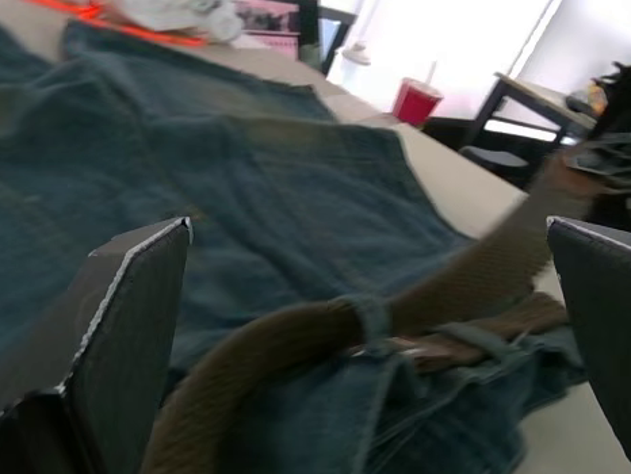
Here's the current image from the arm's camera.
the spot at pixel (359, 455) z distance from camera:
6.9in
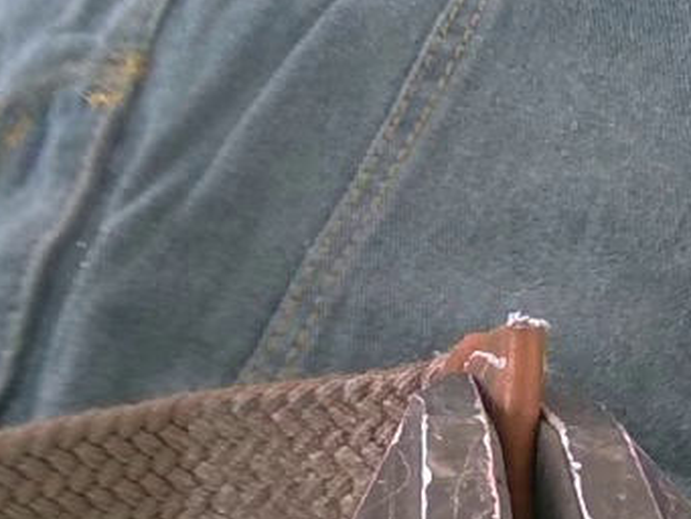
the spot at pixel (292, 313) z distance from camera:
7.1in
